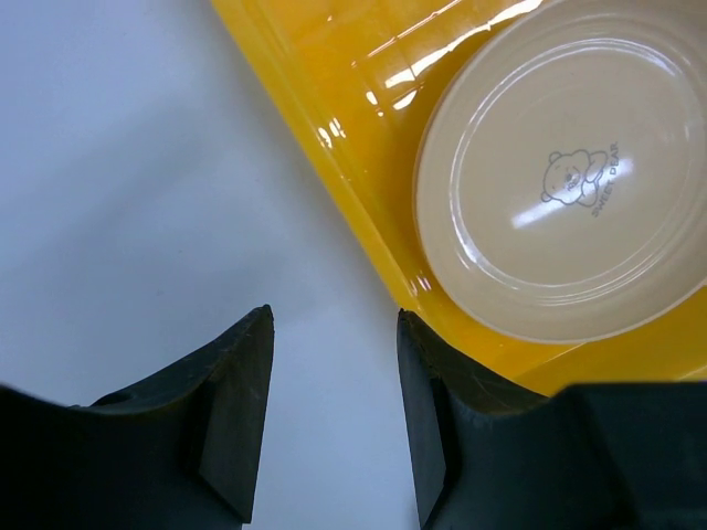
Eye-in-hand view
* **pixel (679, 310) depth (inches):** 11.8
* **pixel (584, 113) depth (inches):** 9.6
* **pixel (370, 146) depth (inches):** 10.5
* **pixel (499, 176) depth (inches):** 10.0
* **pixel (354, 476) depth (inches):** 14.5
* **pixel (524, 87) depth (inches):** 9.3
